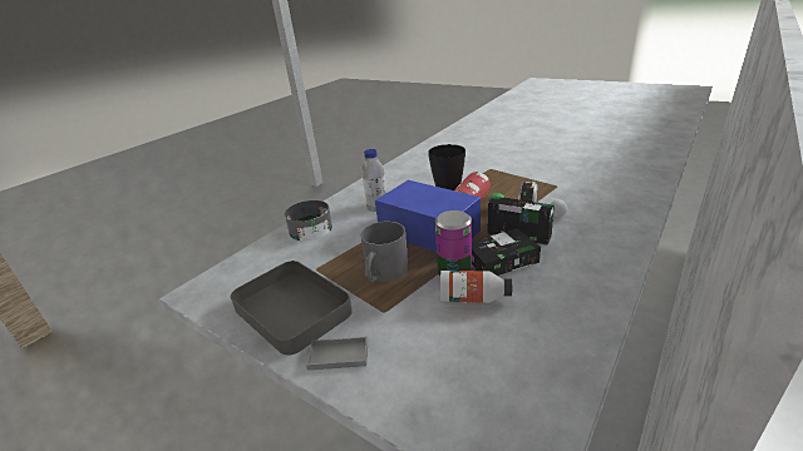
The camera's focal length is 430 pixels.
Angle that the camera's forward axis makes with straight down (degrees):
60
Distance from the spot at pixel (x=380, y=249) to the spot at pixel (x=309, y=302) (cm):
16.4
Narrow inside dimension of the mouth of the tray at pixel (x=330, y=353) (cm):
4.7
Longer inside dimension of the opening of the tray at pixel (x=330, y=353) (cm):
8.7
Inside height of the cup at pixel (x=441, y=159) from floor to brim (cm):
10.7
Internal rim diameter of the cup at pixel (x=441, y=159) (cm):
9.2
